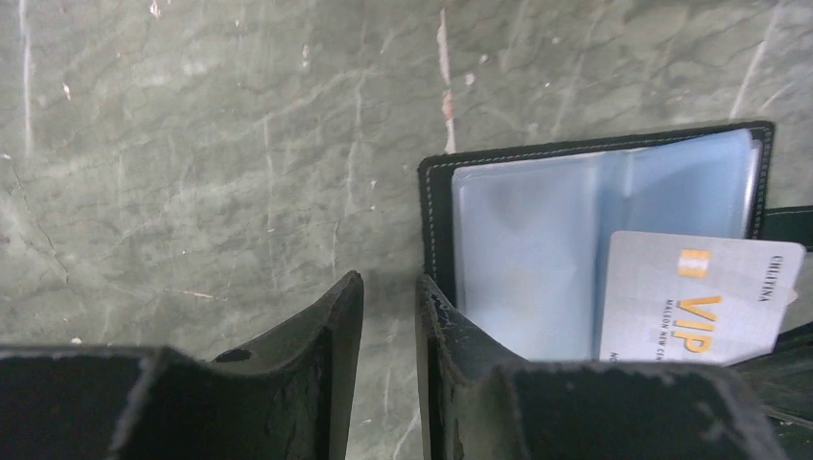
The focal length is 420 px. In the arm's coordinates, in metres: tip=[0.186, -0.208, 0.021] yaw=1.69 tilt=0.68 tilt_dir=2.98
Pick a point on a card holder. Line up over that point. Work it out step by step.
Card holder: pixel (569, 192)
Spot straight below the gripper: (380, 266)
Gap right in the picture ≈ 0.074 m
Gap up in the picture ≈ 0.029 m
Picture right, in the arm's axes = (cos(yaw), sin(yaw)) = (cos(1.69), sin(1.69)) = (-0.119, 0.993)
Picture up, in the arm's axes = (-sin(yaw), cos(yaw)) = (-0.993, -0.119)
Move = gap right · picture right + gap up · picture up = 0.074 · (-0.119, 0.993) + 0.029 · (-0.993, -0.119) = (-0.038, 0.070) m
Goal = tip + move = (0.186, -0.208) + (-0.038, 0.070) = (0.148, -0.138) m
Length of the move = √((-0.038)² + 0.070²) = 0.080 m
Lined up before moving (within 0.02 m)? 0.080 ≥ 0.02, so no
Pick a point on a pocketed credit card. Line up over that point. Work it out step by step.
Pocketed credit card: pixel (698, 291)
Spot straight below the gripper: (380, 266)
Gap right in the picture ≈ 0.108 m
Gap up in the picture ≈ -0.003 m
Picture right, in the arm's axes = (cos(yaw), sin(yaw)) = (cos(1.69), sin(1.69)) = (-0.119, 0.993)
Picture up, in the arm's axes = (-sin(yaw), cos(yaw)) = (-0.993, -0.119)
Move = gap right · picture right + gap up · picture up = 0.108 · (-0.119, 0.993) + (-0.003) · (-0.993, -0.119) = (-0.010, 0.108) m
Goal = tip + move = (0.186, -0.208) + (-0.010, 0.108) = (0.176, -0.100) m
Length of the move = √((-0.010)² + 0.108²) = 0.108 m
Lined up before moving (within 0.02 m)? 0.108 ≥ 0.02, so no
